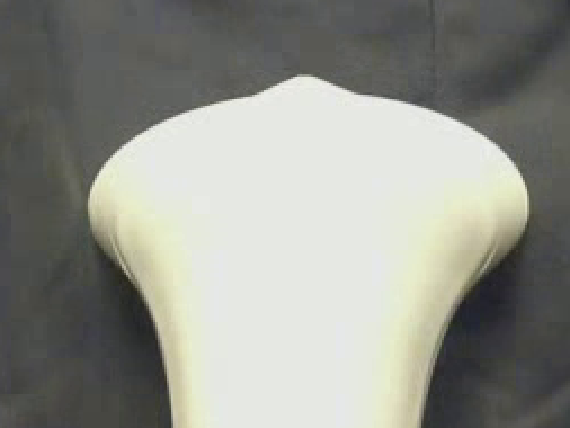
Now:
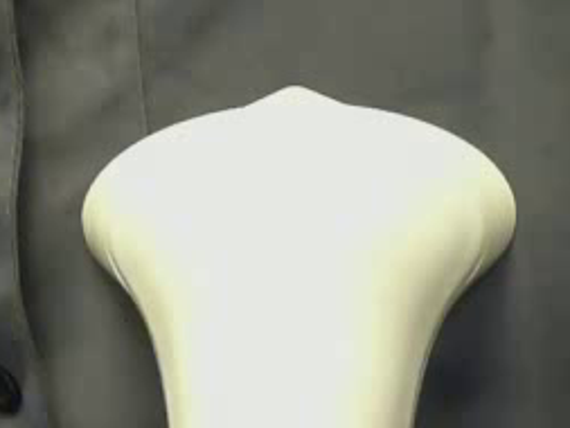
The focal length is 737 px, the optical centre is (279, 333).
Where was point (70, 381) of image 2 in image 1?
out of view
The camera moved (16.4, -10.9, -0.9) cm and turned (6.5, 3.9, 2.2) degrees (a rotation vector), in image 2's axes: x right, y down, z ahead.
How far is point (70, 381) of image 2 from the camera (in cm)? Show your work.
In image 1: out of view, so can't triangulate
Depth by eye: about 21.2 cm
